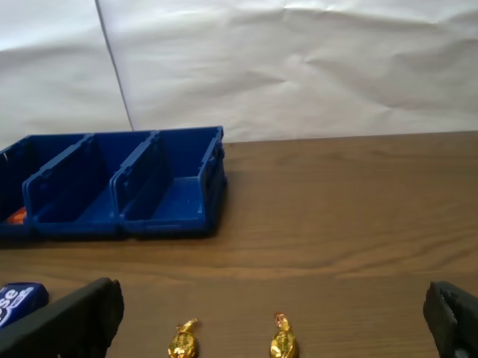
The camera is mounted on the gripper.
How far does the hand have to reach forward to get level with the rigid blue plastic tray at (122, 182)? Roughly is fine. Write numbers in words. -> Ten inches.
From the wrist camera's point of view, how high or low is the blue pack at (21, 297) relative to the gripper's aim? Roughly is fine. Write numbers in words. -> Six inches down.
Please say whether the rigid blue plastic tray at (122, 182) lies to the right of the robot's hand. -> No.
